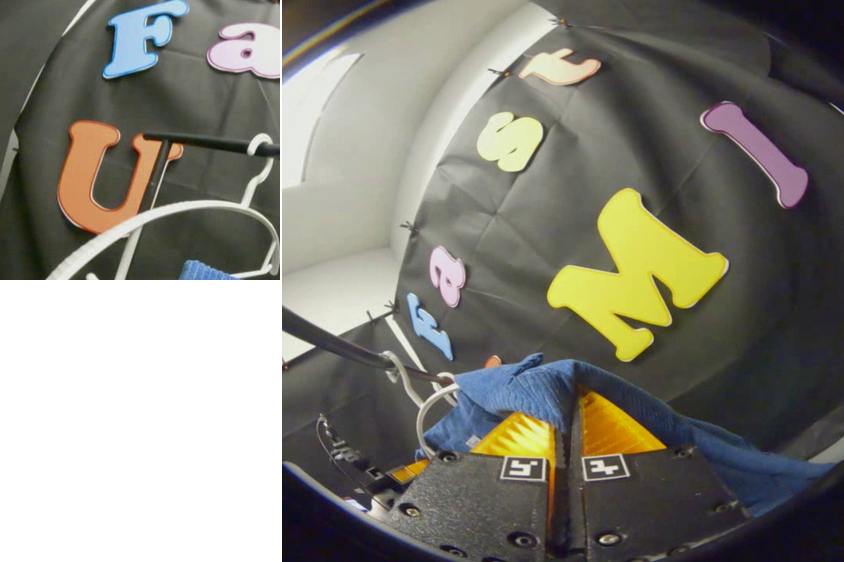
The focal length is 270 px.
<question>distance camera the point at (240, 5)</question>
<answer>27 inches</answer>
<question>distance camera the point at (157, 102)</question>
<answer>26 inches</answer>
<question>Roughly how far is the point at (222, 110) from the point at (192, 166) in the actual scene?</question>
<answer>7 inches</answer>
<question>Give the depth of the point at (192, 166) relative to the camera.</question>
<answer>23 inches</answer>
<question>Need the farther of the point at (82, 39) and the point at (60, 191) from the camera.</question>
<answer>the point at (82, 39)</answer>
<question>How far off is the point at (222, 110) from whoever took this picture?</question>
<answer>24 inches</answer>
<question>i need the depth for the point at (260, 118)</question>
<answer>23 inches</answer>
